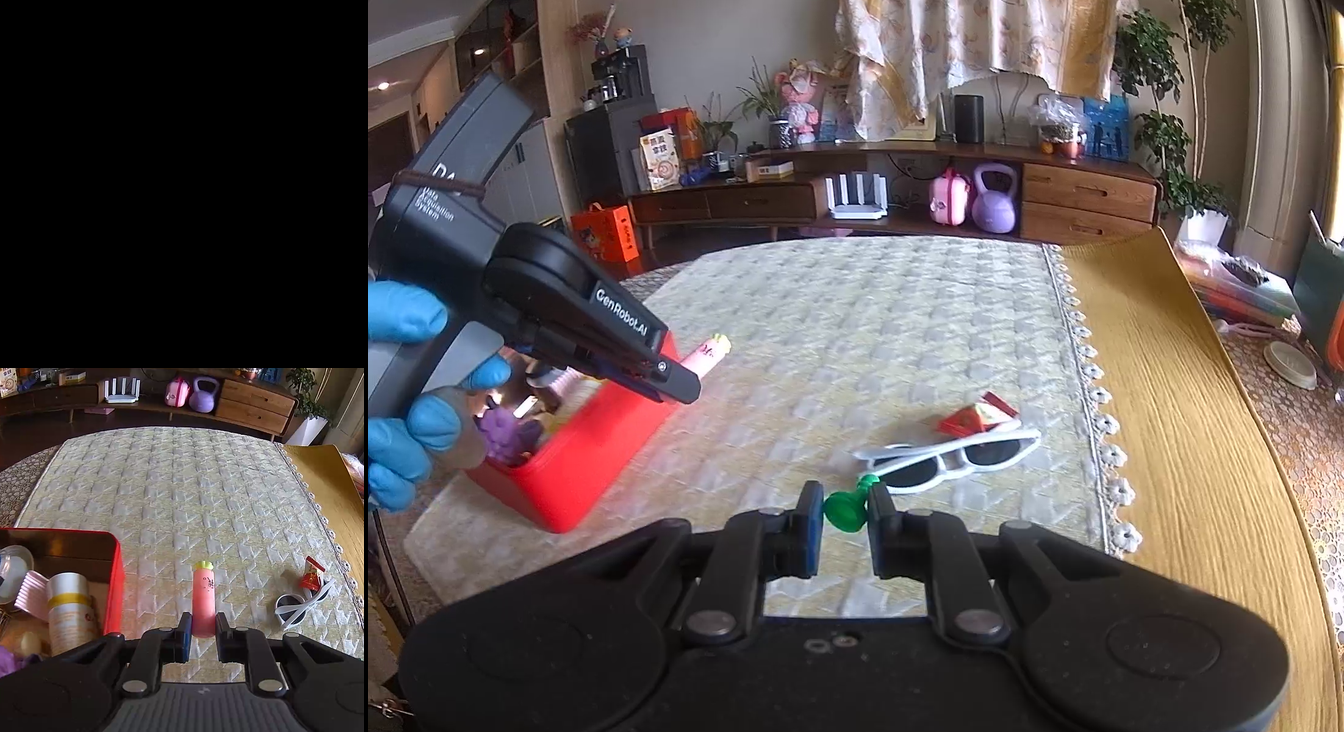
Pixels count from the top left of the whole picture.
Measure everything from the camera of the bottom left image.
**Estimate the camera's range to the pink tube located at (203, 604). Answer in cm.**
14.2 centimeters

**Find the depth of the patterned cloth located at (174, 496). Answer in cm.**
35.5 centimeters

**From where this photo was taken, how far away is the open red tin located at (113, 579), in cm?**
19.5 centimeters

**Say the depth of point (349, 492). Answer in cm.**
45.5 centimeters

**The pink tube located at (203, 604) is how far from point (356, 408), in cm?**
186.0 centimeters

**point (187, 529) or point (78, 576) nearer to camera**
point (78, 576)

**distance from camera to point (143, 679), in cm?**
6.1 centimeters

